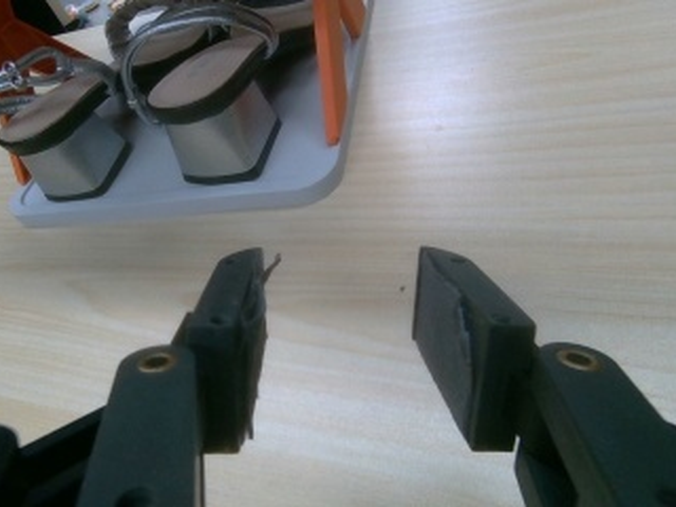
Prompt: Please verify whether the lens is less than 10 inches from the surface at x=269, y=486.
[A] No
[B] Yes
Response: B

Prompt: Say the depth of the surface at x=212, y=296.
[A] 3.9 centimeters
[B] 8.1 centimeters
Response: B

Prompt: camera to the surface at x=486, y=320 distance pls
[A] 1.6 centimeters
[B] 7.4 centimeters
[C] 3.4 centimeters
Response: B

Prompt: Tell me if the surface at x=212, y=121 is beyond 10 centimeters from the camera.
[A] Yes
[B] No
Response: A

